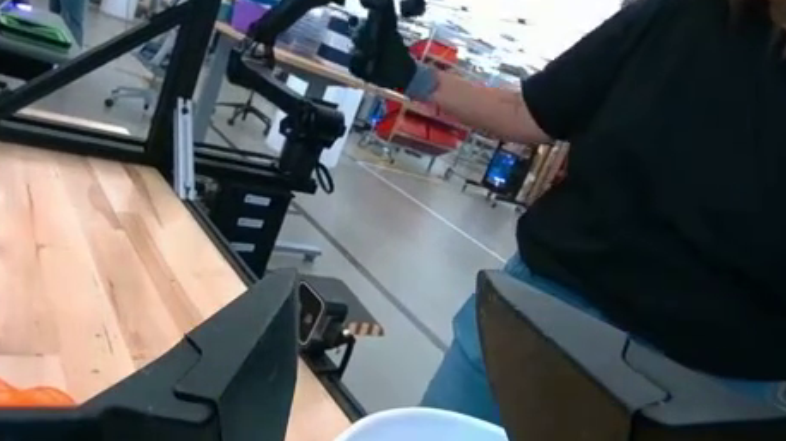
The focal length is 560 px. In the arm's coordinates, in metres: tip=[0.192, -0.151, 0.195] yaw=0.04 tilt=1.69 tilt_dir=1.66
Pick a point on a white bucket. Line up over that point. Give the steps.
White bucket: pixel (421, 440)
Spot straight below the gripper: below the picture
Error right in the picture ≈ 0.068 m
Error up in the picture ≈ 0.113 m
Picture right, in the arm's axes = (cos(yaw), sin(yaw)) = (cos(0.04), sin(0.04)) = (0.999, 0.040)
Picture up, in the arm's axes = (-sin(yaw), cos(yaw)) = (-0.040, 0.999)
Move = error right * picture right + error up * picture up = 0.068 * (0.999, 0.040) + 0.113 * (-0.040, 0.999) = (0.063, 0.116) m
Target = tip + move = (0.192, -0.151) + (0.063, 0.116) = (0.255, -0.035) m
Distance to move = sqrt(0.063^2 + 0.116^2) = 0.132 m
Lined up already (within 0.02 m)? 0.132 >= 0.02, so no
